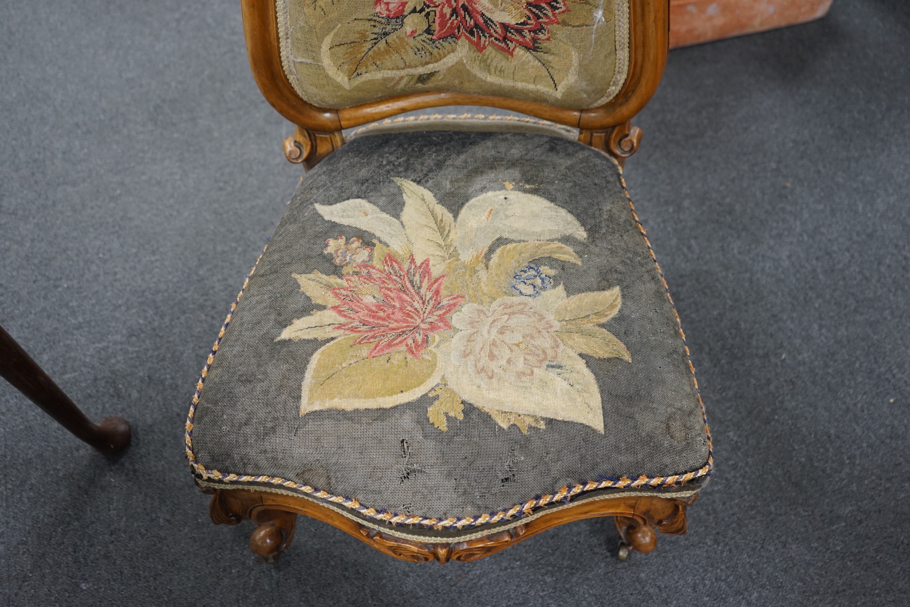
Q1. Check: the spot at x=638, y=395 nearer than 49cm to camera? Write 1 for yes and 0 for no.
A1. 0

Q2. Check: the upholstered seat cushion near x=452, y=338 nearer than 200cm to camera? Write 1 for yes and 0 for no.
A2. 1

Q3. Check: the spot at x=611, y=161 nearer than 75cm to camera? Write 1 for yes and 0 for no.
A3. 0

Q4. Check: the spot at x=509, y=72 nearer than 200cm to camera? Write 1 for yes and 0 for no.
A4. 1

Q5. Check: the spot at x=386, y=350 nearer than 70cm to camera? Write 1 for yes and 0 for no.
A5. 0

